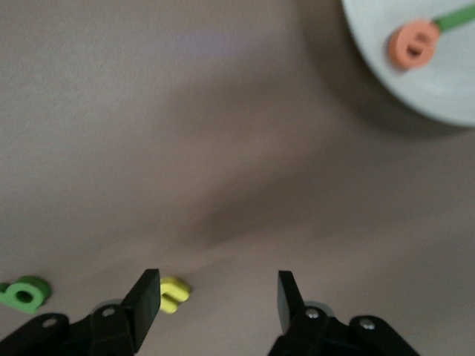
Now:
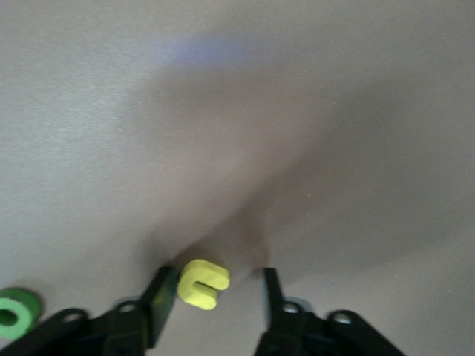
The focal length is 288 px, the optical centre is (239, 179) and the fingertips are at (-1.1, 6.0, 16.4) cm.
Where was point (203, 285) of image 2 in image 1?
[169, 298]
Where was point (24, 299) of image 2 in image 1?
[36, 283]
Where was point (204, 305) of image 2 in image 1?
[168, 310]
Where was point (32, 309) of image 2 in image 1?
[43, 291]
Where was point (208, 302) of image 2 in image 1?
[170, 308]
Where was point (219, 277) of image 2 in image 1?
[182, 292]
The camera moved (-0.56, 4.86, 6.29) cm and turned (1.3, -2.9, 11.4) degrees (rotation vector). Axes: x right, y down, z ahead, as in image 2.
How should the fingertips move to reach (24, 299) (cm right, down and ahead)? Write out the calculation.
In image 1: (36, 283)
Lens distortion: small
Corrected for the turn = (36, 283) rotated by (-1.3, 2.9, -11.4) degrees = (79, 323)
Shift in x = 79 - 24 = 55 px
Pixels from centre = 79 - 239 = -160 px
Depth = (focal length * move right - pixels from centre * move ahead) / shift = (288 * (-0.56) - (-160) * 6.29) / 55 = (-161.28 - (-1006.4)) / 55 = 845.12 / 55 = 15.4 cm
Right of the camera = (x - centre x) * depth / focal length = (24 - 239) * 15.4 / 288 = -11.5 cm
Down from the camera = (y - centre y) * depth / focal length = (299 - 179) * 15.4 / 288 = 6.4 cm
From the fingertips = (right, down, depth) - fingertips = (-11.5, 6.4, 15.4) - (-1.1, 6.0, 16.4) = (-10.4, 0.4, -1.0) cm
Is that point where the fingertips would close? no
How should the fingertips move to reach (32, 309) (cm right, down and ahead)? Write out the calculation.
In image 1: (43, 291)
Lens distortion: small
Corrected for the turn = (43, 291) rotated by (-1.3, 2.9, -11.4) degrees = (87, 330)
Shift in x = 87 - 32 = 55 px
Pixels from centre = 87 - 239 = -152 px
Depth = (focal length * move right - pixels from centre * move ahead) / shift = (288 * (-0.56) - (-152) * 6.29) / 55 = (-161.28 - (-956.08)) / 55 = 794.8 / 55 = 14.5 cm
Right of the camera ≈ -10.6 cm
Down from the camera ≈ 6.7 cm
From the fingertips = (right, down, depth) - fingertips = (-10.6, 6.7, 14.5) - (-1.1, 6.0, 16.4) = (-9.5, 0.7, -1.9) cm
Is that point where the fingertips would close? no
